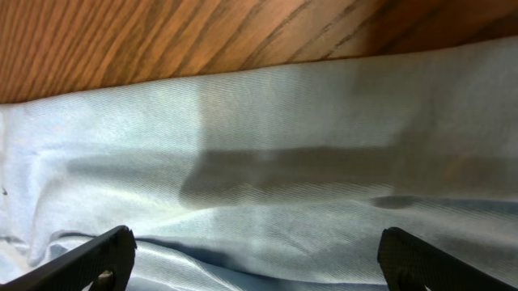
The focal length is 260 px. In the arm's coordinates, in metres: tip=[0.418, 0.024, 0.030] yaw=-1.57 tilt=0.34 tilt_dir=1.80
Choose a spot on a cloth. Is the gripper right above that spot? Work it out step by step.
Cloth: pixel (257, 166)
Going straight down, the gripper lands at: (281, 183)
Error right in the image ≈ -0.012 m
Error up in the image ≈ 0.007 m
Image right, in the arm's axes = (cos(yaw), sin(yaw)) = (cos(-1.57), sin(-1.57)) = (0.001, -1.000)
Image up, in the arm's axes = (-sin(yaw), cos(yaw)) = (1.000, 0.001)
Move = error right * image right + error up * image up = -0.012 * (0.001, -1.000) + 0.007 * (1.000, 0.001) = (0.007, 0.012) m
New position = tip + move = (0.418, 0.024) + (0.007, 0.012) = (0.425, 0.036) m
Length of the move = sqrt(0.007^2 + 0.012^2) = 0.014 m
Lined up (within 0.02 m)? 0.014 < 0.02, so yes
